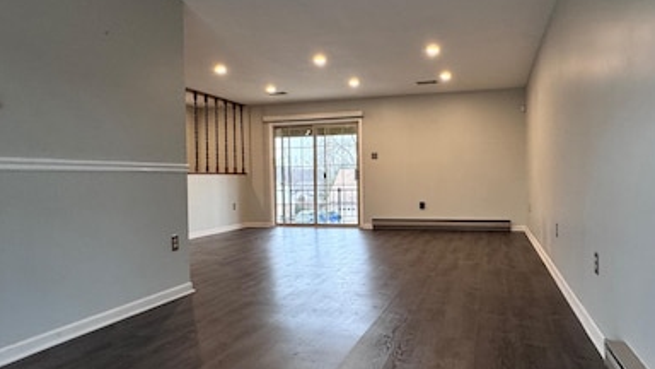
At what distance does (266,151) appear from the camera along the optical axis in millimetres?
8222

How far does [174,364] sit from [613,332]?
1962 mm

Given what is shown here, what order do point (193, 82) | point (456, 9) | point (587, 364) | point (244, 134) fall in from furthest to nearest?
point (244, 134) > point (193, 82) > point (456, 9) > point (587, 364)

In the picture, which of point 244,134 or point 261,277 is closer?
point 261,277

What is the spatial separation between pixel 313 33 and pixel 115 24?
1.73 meters

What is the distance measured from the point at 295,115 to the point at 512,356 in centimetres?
636

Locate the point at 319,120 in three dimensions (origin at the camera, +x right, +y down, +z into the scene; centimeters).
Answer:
(-8, -108, 782)

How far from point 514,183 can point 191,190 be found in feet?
16.0

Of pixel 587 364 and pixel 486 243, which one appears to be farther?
pixel 486 243

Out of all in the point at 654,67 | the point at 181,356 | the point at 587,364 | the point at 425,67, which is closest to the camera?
the point at 654,67

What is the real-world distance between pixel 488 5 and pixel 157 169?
2.70m

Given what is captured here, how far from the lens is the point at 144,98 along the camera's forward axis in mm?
3148

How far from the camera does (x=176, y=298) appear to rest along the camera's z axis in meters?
3.37

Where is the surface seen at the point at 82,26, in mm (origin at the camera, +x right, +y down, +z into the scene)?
(-1349, -883, 2746)

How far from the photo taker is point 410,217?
7.32 metres

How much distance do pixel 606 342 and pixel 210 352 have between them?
5.90 feet

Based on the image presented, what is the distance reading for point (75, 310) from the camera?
2.66m

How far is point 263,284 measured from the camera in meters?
3.73

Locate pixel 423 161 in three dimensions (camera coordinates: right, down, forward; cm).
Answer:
(158, -37, 720)

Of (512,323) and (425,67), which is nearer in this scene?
(512,323)

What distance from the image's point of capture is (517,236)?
609 centimetres

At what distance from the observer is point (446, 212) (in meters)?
7.10

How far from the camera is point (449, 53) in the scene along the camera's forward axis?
186 inches
